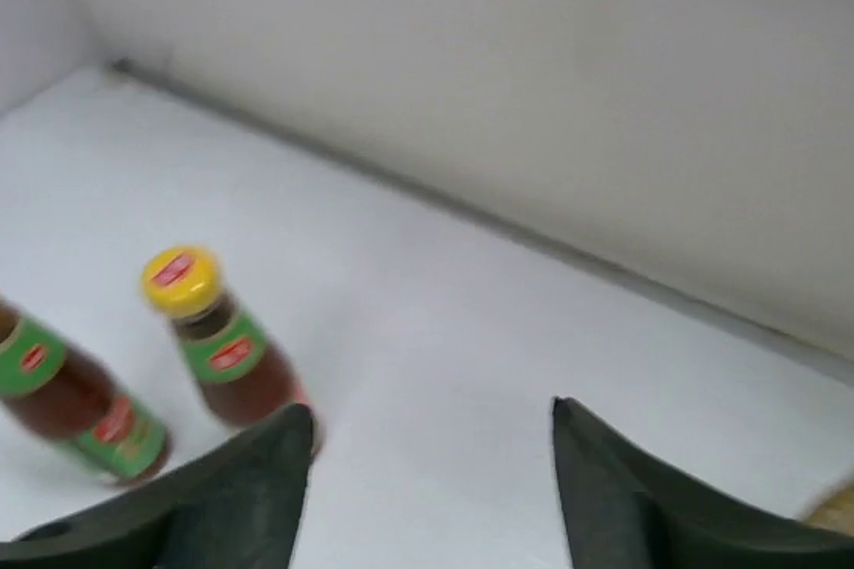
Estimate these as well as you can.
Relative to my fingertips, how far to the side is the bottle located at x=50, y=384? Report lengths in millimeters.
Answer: 201 millimeters left.
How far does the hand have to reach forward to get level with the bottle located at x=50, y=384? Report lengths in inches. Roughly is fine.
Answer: 4 inches.
